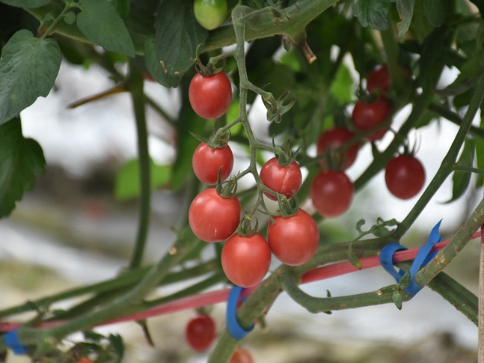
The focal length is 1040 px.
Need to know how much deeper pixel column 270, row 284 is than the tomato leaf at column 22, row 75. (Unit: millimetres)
123 millimeters
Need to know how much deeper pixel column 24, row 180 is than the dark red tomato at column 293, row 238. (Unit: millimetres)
157 millimeters
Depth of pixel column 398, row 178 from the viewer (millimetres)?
663 millimeters
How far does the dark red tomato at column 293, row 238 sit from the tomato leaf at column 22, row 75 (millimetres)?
151 millimeters
